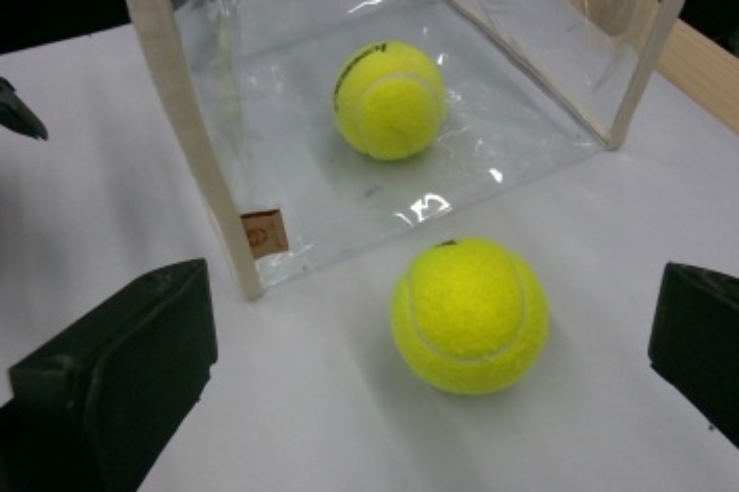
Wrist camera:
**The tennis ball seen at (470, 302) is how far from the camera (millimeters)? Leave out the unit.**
166

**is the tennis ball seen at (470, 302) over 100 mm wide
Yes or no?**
No

